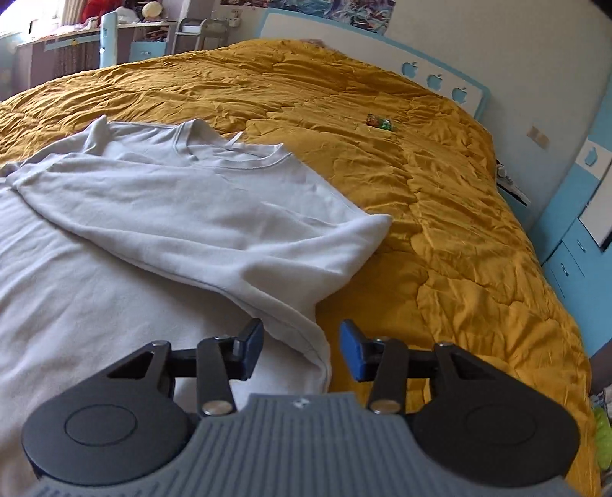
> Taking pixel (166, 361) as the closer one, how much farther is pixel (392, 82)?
Roughly 45.2 inches
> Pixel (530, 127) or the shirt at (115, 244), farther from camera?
Pixel (530, 127)
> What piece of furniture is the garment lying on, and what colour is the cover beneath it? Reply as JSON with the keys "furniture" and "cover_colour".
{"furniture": "bed", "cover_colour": "mustard yellow"}
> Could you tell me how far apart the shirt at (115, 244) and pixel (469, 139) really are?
Roughly 58.4 inches
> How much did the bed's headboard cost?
The photo gives no way to tell what the headboard cost.
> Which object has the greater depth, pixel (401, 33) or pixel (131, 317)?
Pixel (401, 33)
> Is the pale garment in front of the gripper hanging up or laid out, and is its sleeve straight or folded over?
Laid out, sleeve folded over
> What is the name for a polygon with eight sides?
An octagon
